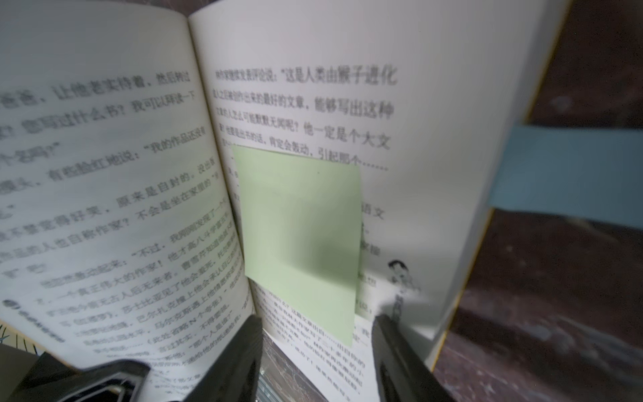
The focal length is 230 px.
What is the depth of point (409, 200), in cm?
6.8
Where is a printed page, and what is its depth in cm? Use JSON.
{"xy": [121, 261], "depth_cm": 10.0}
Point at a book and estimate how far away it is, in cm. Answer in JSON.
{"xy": [396, 88], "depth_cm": 5.9}
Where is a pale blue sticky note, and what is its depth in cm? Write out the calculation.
Pixel: (572, 172)
Edge pixels: (565, 214), (577, 129)
Span in pixels = √((577 - 565)² + (214 - 129)²) = 86 px
True span ≈ 1.9 cm
Distance from the camera = focal length · true span / span in pixels = 230 · 1.9 / 86 = 5.1 cm
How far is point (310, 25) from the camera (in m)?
0.066
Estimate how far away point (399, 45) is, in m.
0.055
